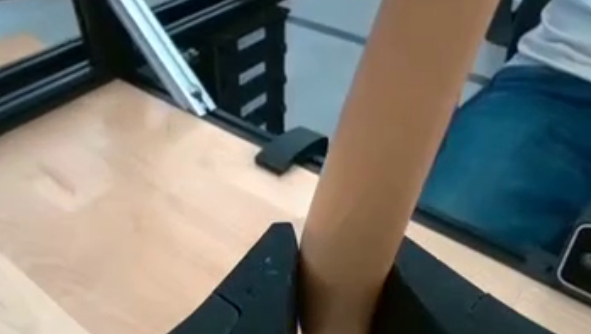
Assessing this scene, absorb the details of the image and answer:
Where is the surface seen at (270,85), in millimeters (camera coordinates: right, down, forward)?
(-32, -100, 676)

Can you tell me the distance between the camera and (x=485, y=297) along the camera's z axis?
0.242 feet

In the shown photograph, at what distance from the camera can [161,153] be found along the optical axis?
1.367 ft

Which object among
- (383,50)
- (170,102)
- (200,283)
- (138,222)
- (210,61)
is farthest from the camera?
(210,61)

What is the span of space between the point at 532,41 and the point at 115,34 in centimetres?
64.1

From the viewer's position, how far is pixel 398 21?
7.6 cm

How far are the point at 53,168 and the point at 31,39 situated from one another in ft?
0.749

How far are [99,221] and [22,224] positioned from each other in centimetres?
5.0

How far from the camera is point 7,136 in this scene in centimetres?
43.2

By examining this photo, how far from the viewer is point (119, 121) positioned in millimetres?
451

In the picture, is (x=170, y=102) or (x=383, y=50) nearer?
(x=383, y=50)

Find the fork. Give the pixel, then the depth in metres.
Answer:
[412,107], 0.078 metres

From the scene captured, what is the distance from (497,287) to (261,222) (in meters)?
0.146

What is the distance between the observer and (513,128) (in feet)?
2.479

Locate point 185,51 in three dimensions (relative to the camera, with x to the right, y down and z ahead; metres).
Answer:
(-0.116, -0.121, 0.573)

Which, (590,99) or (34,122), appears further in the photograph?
(590,99)

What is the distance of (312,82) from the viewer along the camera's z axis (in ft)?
7.077

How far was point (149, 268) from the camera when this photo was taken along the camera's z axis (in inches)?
12.79
